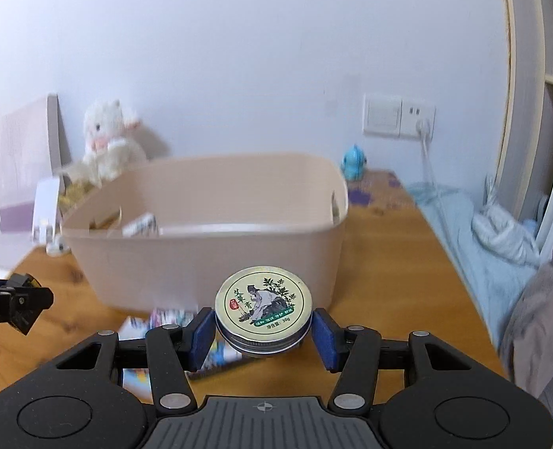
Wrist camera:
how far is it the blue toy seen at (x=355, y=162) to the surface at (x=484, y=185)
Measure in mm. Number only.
400

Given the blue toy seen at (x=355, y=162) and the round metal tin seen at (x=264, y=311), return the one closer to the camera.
round metal tin

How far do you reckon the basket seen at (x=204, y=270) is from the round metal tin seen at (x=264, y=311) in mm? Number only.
120

